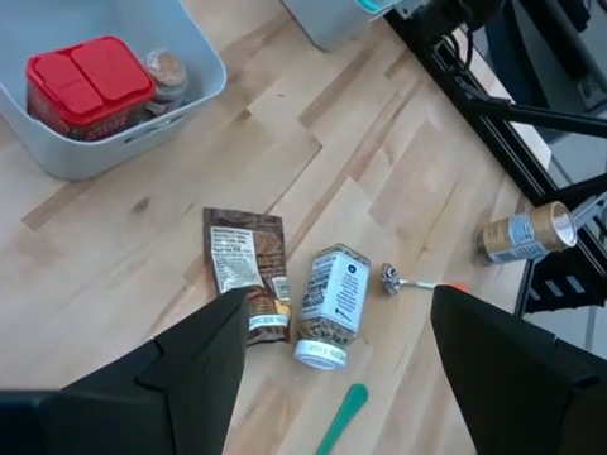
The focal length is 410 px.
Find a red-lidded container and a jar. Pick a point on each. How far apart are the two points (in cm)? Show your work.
Red-lidded container: at (90, 82), depth ≈ 24.8 cm
Jar: at (331, 310), depth ≈ 35.2 cm
Difference in the image plane ≈ 22.1 cm
Depth difference = 35.2 - 24.8 = 10.4 cm
Distance = sqrt(difference in the image plane^2 + depth difference^2) = sqrt(22.1^2 + 10.4^2) = 24.4 cm
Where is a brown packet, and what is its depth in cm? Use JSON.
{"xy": [244, 239], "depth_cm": 36.9}
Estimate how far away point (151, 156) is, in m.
0.35
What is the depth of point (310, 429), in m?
0.36
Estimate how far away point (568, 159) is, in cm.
286.3
